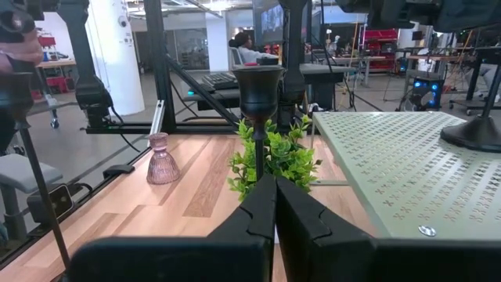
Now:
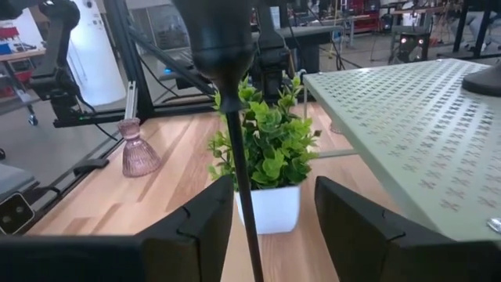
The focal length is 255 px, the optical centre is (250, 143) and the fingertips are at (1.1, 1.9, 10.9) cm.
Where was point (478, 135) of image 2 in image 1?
[437, 175]
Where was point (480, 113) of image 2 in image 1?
[445, 159]
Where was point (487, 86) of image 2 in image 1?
[456, 138]
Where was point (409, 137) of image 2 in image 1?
[386, 171]
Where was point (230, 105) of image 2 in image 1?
[258, 136]
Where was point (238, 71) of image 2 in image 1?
[266, 116]
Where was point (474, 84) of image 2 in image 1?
[449, 134]
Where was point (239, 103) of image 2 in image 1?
[263, 134]
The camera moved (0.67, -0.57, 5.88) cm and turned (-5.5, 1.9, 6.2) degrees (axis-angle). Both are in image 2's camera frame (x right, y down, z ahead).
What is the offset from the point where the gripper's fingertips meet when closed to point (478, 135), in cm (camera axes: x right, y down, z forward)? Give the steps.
Match in image 1: (437, 175)
Lens distortion: small
Without the rotation = (437, 175) rotated by (5.5, -1.9, -6.2) degrees = (425, 131)
Parallax in x = 425 − 478 = -53 px
Pixels from centre = 425 − 250 = 175 px
Depth = (focal length × move right − pixels from centre × move ahead) / parallax = (255 × 0.67 − 175 × 5.88) / (-53) = (170.85 − 1029) / (-53) = -858.15 / (-53) = 16.2 cm
Right of the camera ≈ 14.7 cm
Down from the camera ≈ -0.5 cm
Offset = (right, down, depth) − fingertips = (14.7, -0.5, 16.2) − (1.1, 1.9, 10.9) = (13.6, -2.4, 5.3) cm
Between the fingers? no
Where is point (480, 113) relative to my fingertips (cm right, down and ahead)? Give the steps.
Match in image 1: (445, 159)
Lens distortion: small
Without the rotation = (445, 159) rotated by (5.5, -1.9, -6.2) degrees = (432, 114)
Parallax in x = 432 − 480 = -48 px
Pixels from centre = 432 − 250 = 182 px
Depth = (focal length × move right − pixels from centre × move ahead) / parallax = (255 × 0.67 − 182 × 5.88) / (-48) = (170.85 − 1070.16) / (-48) = -899.31 / (-48) = 18.7 cm
Right of the camera ≈ 17.1 cm
Down from the camera ≈ -2.2 cm
Offset = (right, down, depth) − fingertips = (17.1, -2.2, 18.7) − (1.1, 1.9, 10.9) = (16.0, -4.1, 7.8) cm
Between the fingers? no
